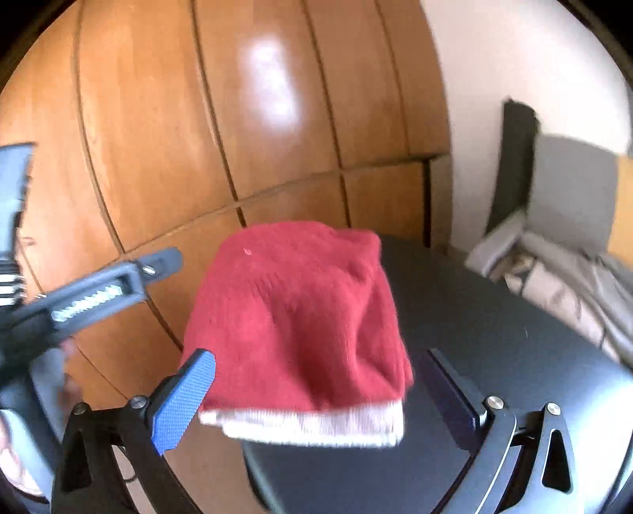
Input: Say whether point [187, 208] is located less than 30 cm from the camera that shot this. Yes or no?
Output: no
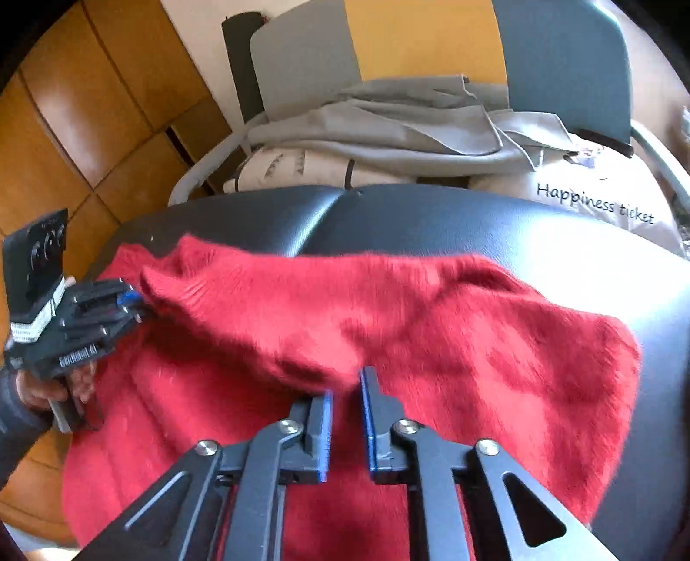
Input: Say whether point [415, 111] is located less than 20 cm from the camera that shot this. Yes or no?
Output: no
